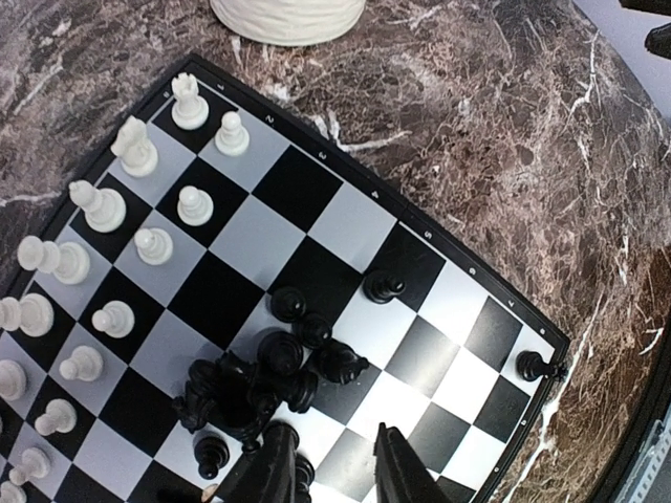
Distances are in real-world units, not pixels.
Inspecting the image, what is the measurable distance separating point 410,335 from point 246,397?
0.263 feet

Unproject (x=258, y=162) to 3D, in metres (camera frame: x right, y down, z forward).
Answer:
(-0.031, -0.042, 0.162)

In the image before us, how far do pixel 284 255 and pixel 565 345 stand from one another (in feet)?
0.591

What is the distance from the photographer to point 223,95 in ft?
0.534

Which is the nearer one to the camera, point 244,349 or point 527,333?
point 244,349

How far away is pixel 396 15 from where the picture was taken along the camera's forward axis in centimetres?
21.5

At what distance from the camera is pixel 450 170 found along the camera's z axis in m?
0.203

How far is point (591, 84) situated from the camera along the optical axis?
0.260m

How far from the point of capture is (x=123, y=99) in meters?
0.168

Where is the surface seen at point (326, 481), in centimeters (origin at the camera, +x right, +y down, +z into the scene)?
(0.0, 10.8, 14.6)

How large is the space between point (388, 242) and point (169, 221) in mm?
102

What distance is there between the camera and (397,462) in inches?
2.71

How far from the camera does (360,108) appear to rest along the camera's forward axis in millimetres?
196

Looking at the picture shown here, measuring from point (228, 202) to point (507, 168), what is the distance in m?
0.178

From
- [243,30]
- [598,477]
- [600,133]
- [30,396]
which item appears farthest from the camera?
[600,133]

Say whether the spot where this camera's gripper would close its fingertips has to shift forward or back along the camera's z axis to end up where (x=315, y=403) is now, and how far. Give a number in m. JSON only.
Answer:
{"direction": "forward", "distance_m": 0.059}

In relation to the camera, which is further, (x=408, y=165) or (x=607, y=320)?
(x=607, y=320)

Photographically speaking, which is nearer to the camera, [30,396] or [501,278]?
[30,396]

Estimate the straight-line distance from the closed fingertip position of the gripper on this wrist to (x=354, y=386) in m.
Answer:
0.065

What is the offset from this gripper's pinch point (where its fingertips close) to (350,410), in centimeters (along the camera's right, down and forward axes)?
(0.9, 1.8, 6.2)

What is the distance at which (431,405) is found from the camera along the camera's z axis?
16.3cm

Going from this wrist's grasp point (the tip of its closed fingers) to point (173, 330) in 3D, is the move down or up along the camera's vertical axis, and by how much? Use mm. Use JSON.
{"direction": "up", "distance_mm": 21}

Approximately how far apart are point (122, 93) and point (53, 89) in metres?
0.050

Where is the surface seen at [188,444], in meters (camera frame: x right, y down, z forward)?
(-0.061, 0.085, 0.136)

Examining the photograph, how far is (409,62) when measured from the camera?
0.210 metres

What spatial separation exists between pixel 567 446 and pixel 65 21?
1.532 ft

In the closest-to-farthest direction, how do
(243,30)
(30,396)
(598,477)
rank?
(30,396) → (243,30) → (598,477)
